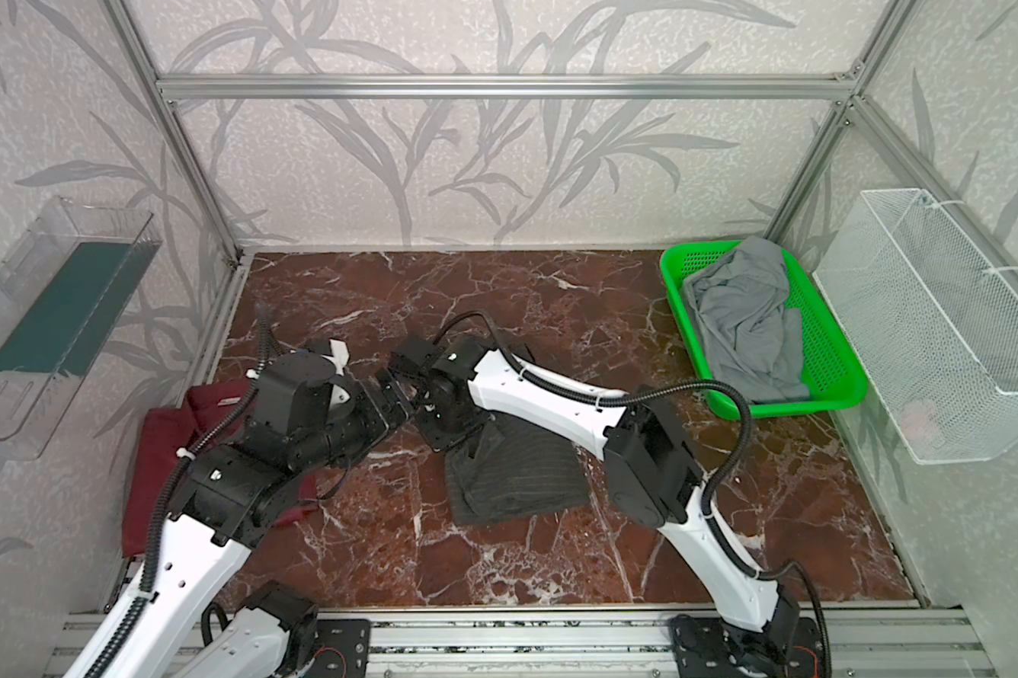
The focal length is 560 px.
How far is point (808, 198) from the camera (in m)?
1.143
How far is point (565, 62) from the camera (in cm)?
96.7
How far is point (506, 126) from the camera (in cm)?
106.2
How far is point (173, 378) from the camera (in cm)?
106.5
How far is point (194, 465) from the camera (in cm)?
50.3
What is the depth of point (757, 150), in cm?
110.7
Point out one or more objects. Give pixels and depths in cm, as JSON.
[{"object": "aluminium cage frame", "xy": [166, 91], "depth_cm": 96.3}]
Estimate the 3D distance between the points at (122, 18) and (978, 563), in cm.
146.6
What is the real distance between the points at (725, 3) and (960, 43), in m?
0.323
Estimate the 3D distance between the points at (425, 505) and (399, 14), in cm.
78.5
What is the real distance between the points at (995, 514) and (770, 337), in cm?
39.2
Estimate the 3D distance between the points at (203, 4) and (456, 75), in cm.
41.4
